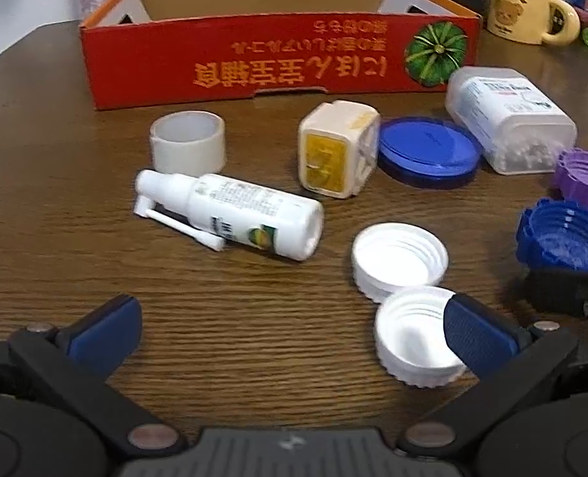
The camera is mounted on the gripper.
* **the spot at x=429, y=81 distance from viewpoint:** 37.9cm.
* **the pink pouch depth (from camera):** Not found.
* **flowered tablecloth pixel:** Flowered tablecloth not visible.
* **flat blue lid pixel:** x=428, y=152
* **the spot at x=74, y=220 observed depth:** 24.3cm.
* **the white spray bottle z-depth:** 21.1cm.
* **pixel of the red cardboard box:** x=278, y=64
